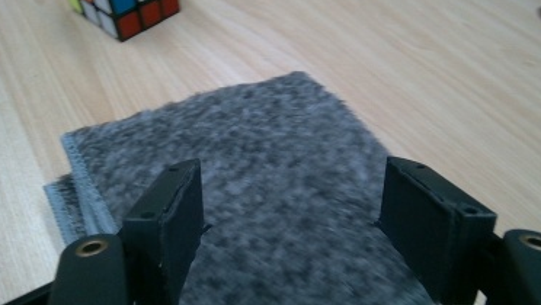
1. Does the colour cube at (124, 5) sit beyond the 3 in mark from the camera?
Yes
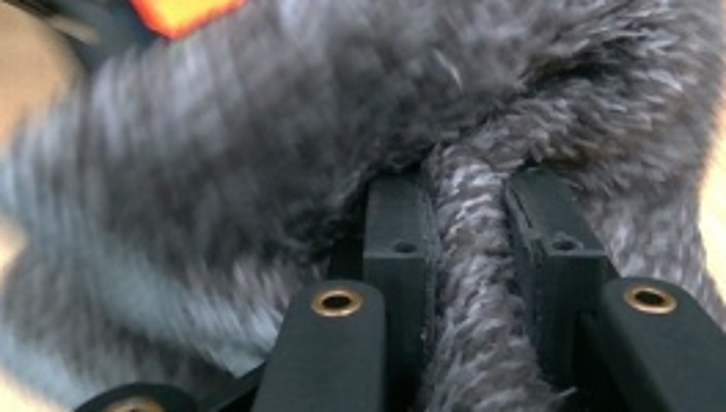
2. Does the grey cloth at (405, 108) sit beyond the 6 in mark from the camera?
No
